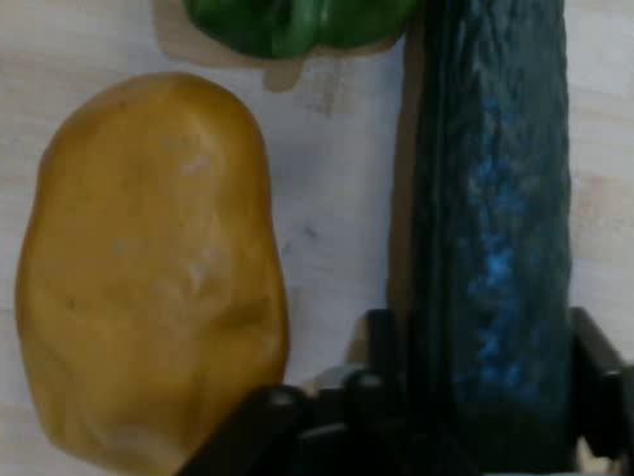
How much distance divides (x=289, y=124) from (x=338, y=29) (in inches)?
1.18

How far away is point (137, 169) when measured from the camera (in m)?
0.162

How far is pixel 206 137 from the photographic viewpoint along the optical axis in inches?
6.49

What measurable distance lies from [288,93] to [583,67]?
8.3 cm

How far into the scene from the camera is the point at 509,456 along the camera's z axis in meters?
0.145

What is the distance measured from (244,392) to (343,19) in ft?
0.324

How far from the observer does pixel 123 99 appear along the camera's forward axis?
0.171 m

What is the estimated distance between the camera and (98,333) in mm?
157

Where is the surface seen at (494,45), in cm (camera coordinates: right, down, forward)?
(3.9, -4.2, 17.0)

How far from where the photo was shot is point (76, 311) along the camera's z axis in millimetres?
158

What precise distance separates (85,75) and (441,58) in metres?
0.104

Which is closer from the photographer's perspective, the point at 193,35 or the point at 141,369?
the point at 141,369

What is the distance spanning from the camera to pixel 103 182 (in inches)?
6.40

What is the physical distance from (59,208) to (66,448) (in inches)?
2.02

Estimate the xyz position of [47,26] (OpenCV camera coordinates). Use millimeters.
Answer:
(-77, -60, 224)

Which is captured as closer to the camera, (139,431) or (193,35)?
(139,431)

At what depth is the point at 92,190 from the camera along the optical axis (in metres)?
0.163

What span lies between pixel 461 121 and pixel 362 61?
2.49 inches

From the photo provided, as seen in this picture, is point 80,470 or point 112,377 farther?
point 80,470

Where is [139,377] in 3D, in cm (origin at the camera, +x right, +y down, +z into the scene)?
(-3.5, 2.7, 15.6)

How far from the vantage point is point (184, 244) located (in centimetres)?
15.8
